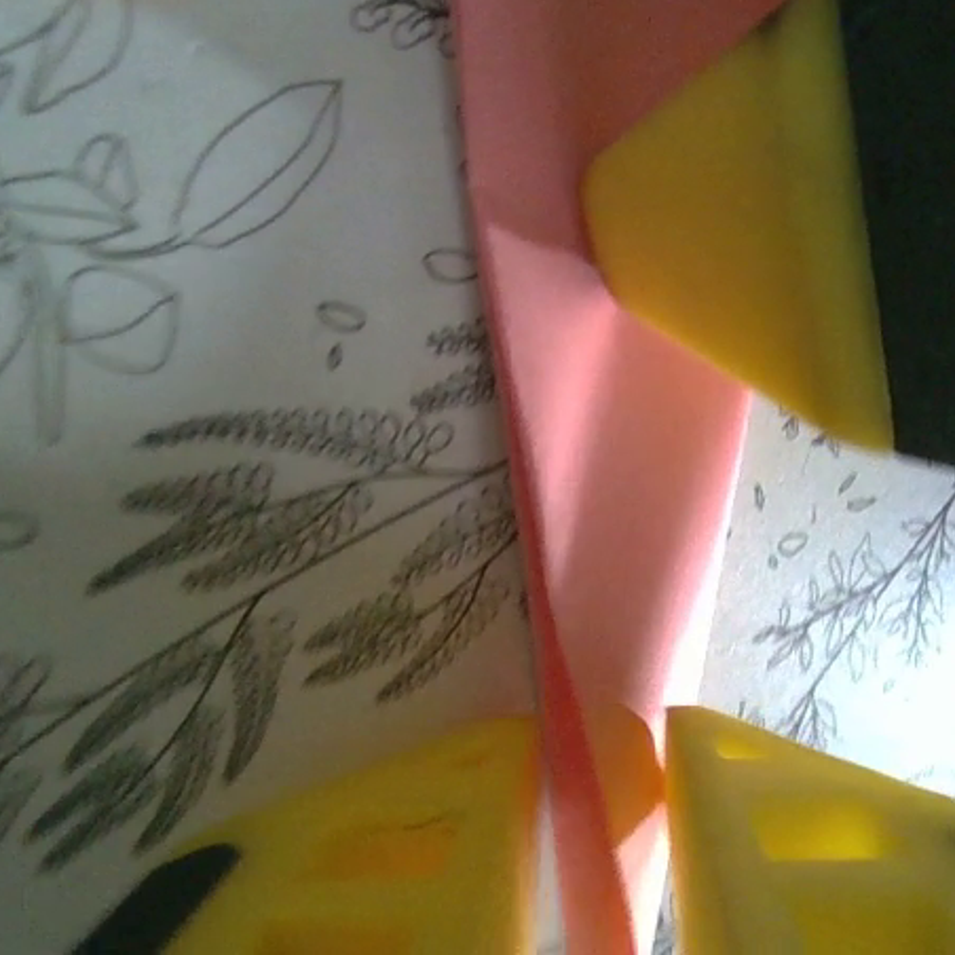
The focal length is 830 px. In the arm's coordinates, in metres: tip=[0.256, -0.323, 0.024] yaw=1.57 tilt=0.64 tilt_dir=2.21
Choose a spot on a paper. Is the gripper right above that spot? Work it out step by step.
Paper: at (611, 554)
Where the gripper would land: (582, 735)
Gap right in the image ≈ 0.005 m
Gap up in the image ≈ 0.022 m
Image right, in the arm's axes = (cos(yaw), sin(yaw)) = (cos(1.57), sin(1.57)) = (0.001, 1.000)
Image up, in the arm's axes = (-sin(yaw), cos(yaw)) = (-1.000, 0.001)
Move = gap right × image right + gap up × image up = 0.005 × (0.001, 1.000) + 0.022 × (-1.000, 0.001) = (-0.022, 0.005) m
Goal = tip + move = (0.256, -0.323) + (-0.022, 0.005) = (0.234, -0.318) m
Length of the move = √((-0.022)² + 0.005²) = 0.023 m
Lined up (within 0.02 m)? 0.023 ≥ 0.02, so no
